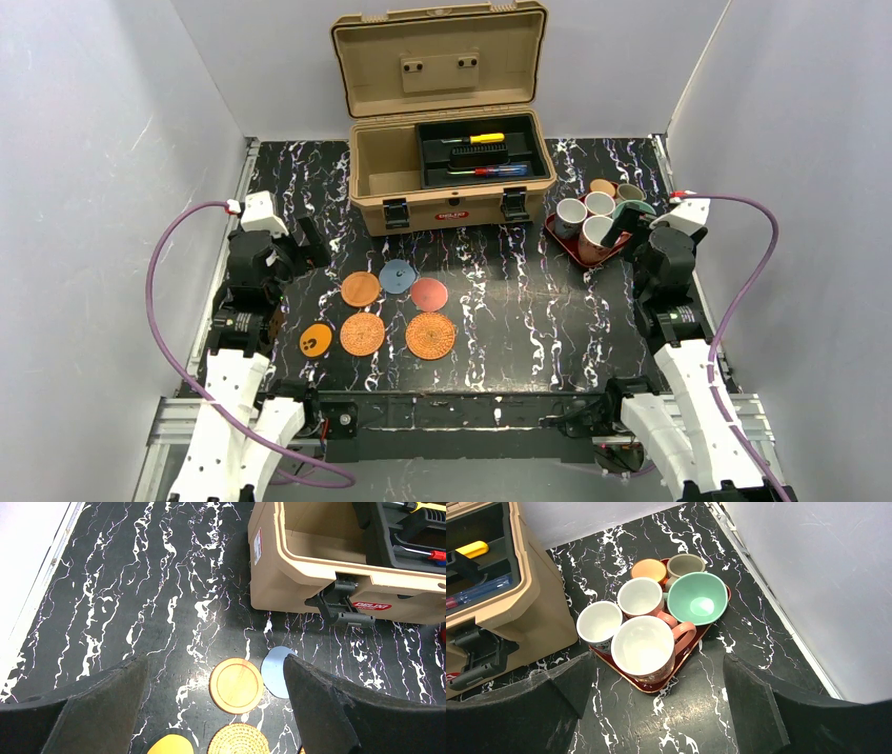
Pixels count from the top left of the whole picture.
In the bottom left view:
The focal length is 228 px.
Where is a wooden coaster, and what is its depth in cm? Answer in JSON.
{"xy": [237, 685], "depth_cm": 36.9}
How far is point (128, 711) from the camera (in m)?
0.119
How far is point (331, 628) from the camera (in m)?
0.444
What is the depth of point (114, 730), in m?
0.101
